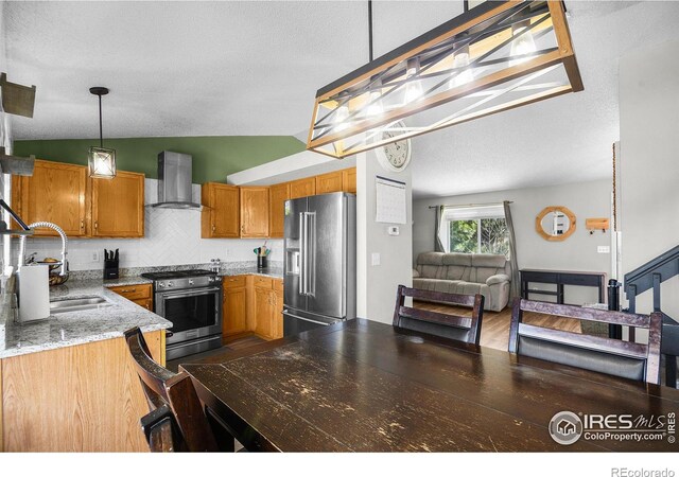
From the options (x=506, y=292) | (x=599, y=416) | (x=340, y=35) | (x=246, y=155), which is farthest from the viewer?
(x=506, y=292)

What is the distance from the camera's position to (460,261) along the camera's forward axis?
6.96 metres

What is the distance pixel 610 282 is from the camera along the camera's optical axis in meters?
2.60

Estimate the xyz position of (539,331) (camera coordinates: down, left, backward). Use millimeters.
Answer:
(396, -852, -1394)

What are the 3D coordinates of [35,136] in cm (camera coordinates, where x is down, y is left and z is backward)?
(-101, 301, -324)

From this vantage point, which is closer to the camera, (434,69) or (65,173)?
(434,69)

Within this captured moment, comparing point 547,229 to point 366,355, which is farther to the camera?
point 547,229

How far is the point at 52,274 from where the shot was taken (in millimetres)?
3062

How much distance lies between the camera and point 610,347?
1.20 metres

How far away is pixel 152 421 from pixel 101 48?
2.21 meters

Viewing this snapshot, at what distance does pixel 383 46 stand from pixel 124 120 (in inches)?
105

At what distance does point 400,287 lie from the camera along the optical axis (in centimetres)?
196

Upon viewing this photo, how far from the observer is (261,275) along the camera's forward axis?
417 cm

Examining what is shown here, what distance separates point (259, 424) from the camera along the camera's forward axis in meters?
0.86

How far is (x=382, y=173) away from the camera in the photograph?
10.2 feet

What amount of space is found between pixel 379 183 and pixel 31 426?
271cm

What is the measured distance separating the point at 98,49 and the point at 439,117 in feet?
10.7

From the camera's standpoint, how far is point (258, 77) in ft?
8.43

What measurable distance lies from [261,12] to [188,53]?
2.10 ft

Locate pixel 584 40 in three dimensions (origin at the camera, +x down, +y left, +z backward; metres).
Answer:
(-1.52, -1.88, -2.51)

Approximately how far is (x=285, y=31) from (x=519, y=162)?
14.5ft

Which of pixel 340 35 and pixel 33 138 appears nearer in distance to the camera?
pixel 340 35

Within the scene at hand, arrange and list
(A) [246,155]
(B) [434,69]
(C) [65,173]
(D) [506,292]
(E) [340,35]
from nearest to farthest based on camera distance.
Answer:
(B) [434,69]
(E) [340,35]
(C) [65,173]
(A) [246,155]
(D) [506,292]
